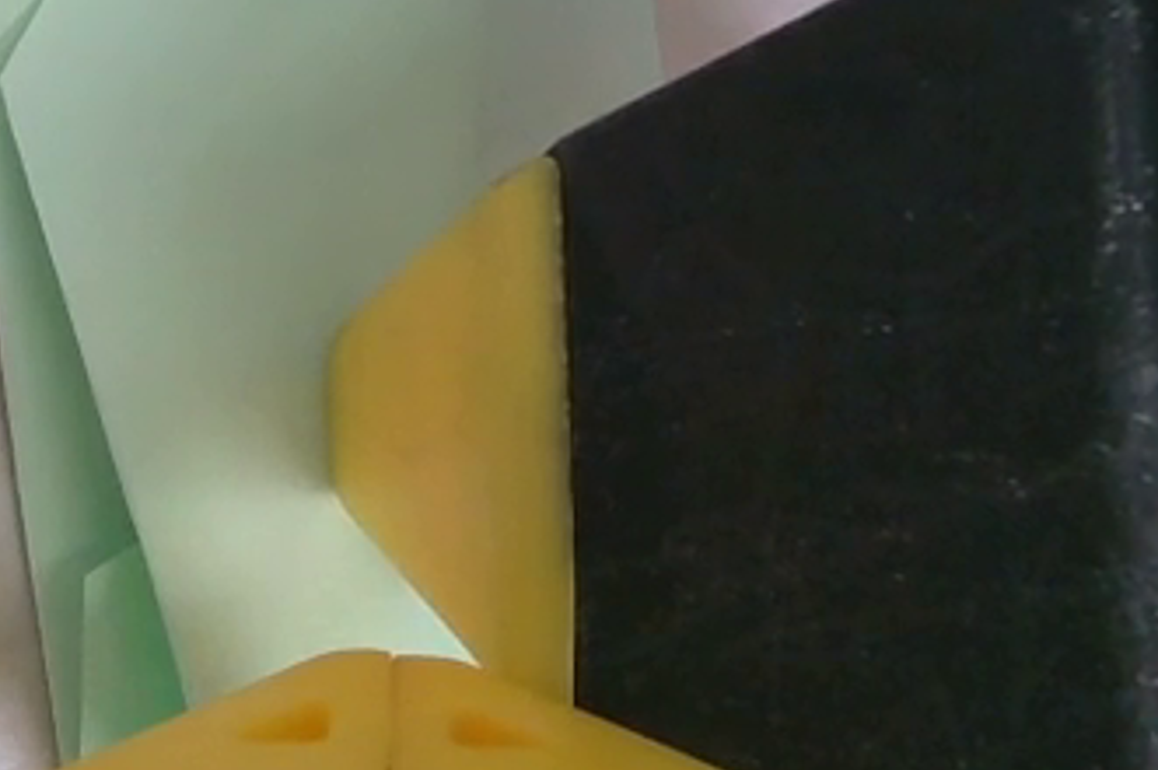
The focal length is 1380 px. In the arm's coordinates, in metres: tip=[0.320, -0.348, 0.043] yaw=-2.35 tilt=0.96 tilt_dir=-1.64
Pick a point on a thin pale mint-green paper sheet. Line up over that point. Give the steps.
Thin pale mint-green paper sheet: pixel (285, 57)
Going straight down, the gripper lands at: (395, 728)
Gap right in the picture ≈ 0.012 m (measured parallel to the ground, though from here the point appears left of the landing spot)
Gap up in the picture ≈ 0.053 m
Picture right, in the arm's axes = (cos(yaw), sin(yaw)) = (cos(-2.35), sin(-2.35)) = (-0.703, -0.711)
Picture up, in the arm's axes = (-sin(yaw), cos(yaw)) = (0.711, -0.703)
Move = gap right * picture right + gap up * picture up = 0.012 * (-0.703, -0.711) + 0.053 * (0.711, -0.703) = (0.029, -0.046) m
Target = tip + move = (0.320, -0.348) + (0.029, -0.046) = (0.349, -0.394) m
Distance to move = sqrt(0.029^2 + (-0.046)^2) = 0.054 m
Already lined up (within 0.02 m)? 0.054 >= 0.02, so no
